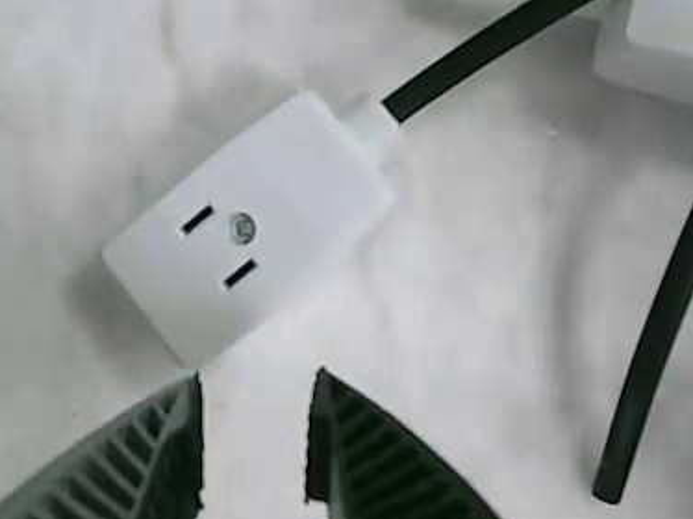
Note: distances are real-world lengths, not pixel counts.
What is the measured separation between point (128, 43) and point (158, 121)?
1.4 cm

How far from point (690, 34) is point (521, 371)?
59 mm

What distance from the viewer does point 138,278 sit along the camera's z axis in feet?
0.423

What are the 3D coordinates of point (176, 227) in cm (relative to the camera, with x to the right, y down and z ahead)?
(-2.6, -0.5, 12.9)

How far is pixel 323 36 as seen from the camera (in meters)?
0.144

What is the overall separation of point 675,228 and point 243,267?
7.2 centimetres

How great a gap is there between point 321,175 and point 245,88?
2.7cm

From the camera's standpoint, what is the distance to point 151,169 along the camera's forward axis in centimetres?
14.4

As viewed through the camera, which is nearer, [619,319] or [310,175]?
[310,175]

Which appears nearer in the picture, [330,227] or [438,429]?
[330,227]

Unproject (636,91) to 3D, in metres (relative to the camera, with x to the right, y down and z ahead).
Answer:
(0.047, -0.028, 0.146)

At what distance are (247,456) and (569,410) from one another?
0.183 ft

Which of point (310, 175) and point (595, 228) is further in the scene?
point (595, 228)

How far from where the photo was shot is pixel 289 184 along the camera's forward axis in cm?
12.8

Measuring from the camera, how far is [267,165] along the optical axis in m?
0.128

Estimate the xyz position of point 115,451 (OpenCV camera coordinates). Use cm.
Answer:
(-2.9, 2.4, 10.5)

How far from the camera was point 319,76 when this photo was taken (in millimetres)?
144

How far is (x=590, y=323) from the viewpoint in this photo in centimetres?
14.9

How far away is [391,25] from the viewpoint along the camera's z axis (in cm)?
14.4

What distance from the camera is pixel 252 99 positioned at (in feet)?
0.472

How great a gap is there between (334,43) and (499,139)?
32 mm
